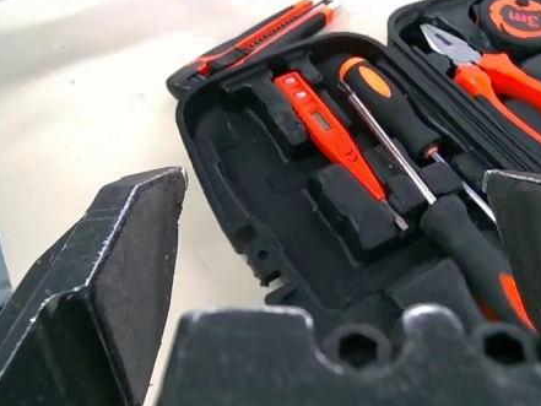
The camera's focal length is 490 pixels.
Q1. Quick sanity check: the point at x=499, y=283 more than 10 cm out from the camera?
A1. yes

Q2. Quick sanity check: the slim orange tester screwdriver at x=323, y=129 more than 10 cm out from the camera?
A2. yes

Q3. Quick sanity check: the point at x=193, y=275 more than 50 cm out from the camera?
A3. no

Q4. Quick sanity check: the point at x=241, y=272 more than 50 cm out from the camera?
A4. no

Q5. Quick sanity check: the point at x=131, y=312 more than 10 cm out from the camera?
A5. no

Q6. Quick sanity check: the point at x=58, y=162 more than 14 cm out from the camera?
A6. yes

